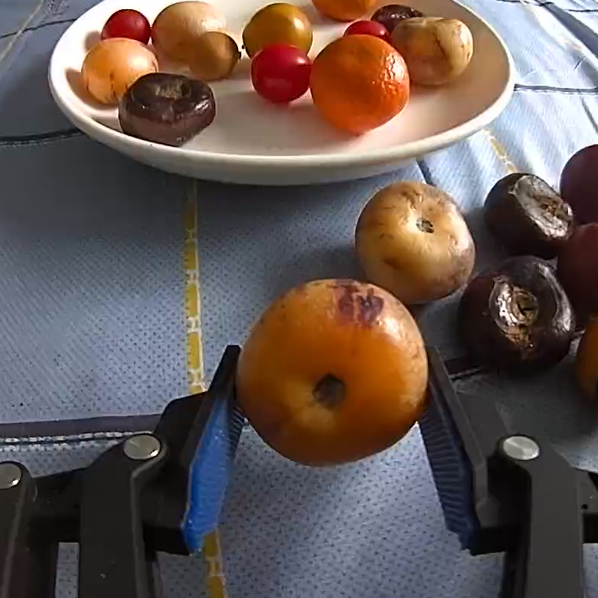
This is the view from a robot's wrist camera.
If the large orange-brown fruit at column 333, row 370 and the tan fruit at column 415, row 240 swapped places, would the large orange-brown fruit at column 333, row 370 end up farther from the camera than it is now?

yes

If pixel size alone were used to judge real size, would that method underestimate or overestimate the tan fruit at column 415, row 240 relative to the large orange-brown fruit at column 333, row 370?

underestimate

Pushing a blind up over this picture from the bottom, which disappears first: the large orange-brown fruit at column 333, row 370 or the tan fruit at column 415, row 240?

the large orange-brown fruit

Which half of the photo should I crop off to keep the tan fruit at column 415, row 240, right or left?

left

